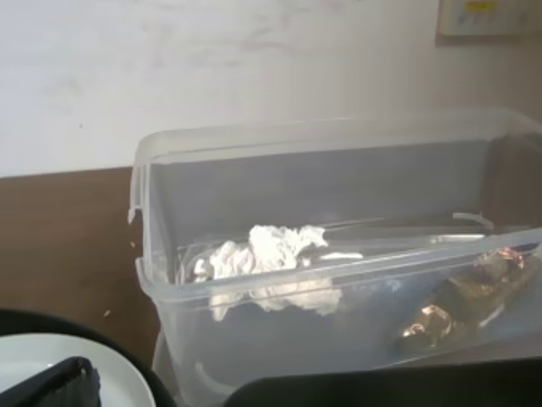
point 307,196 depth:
44.5 centimetres
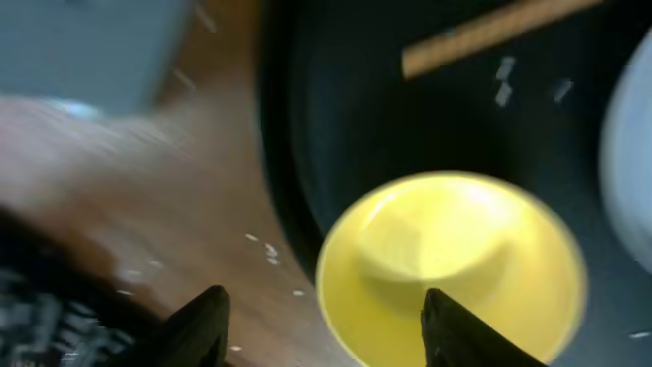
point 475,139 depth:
18.5 centimetres
